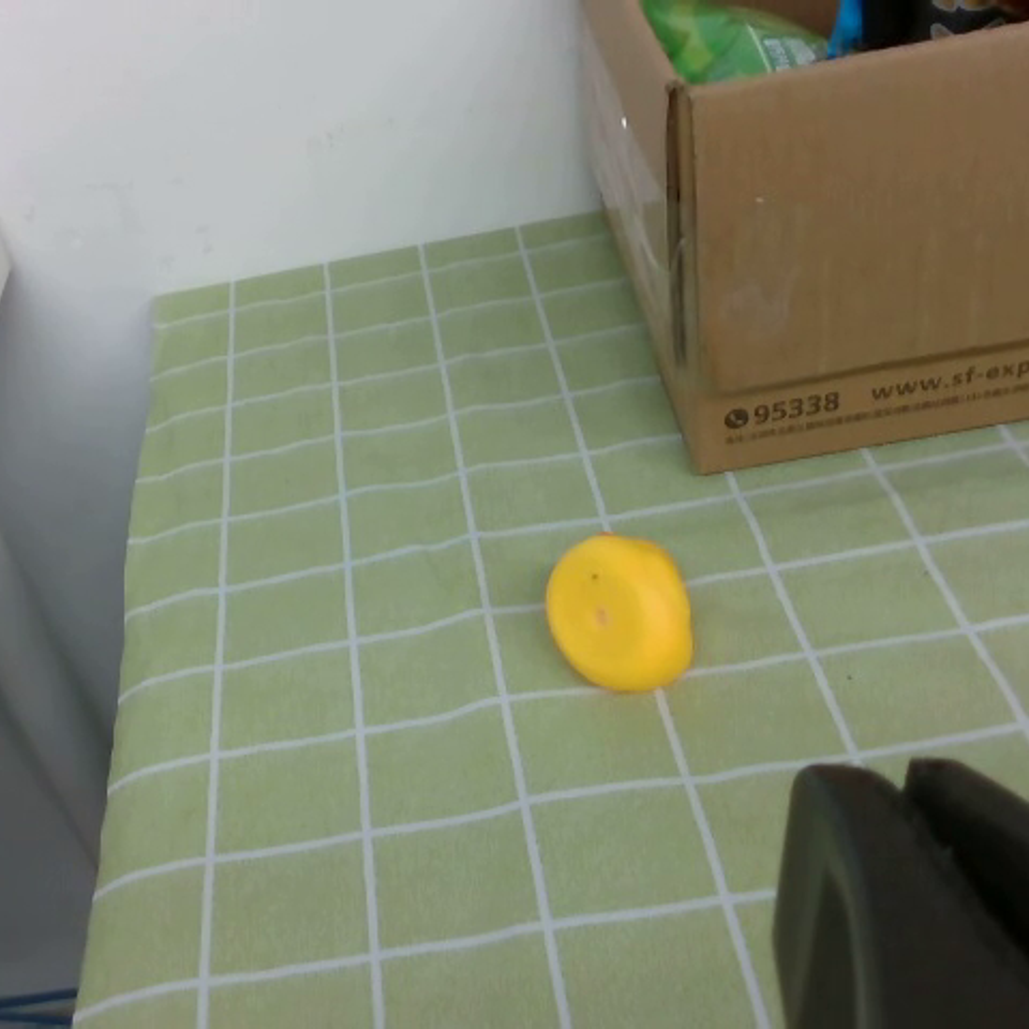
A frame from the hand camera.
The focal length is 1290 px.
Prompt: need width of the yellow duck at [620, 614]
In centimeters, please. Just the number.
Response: 4.8

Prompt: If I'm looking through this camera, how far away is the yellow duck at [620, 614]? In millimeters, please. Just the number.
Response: 410

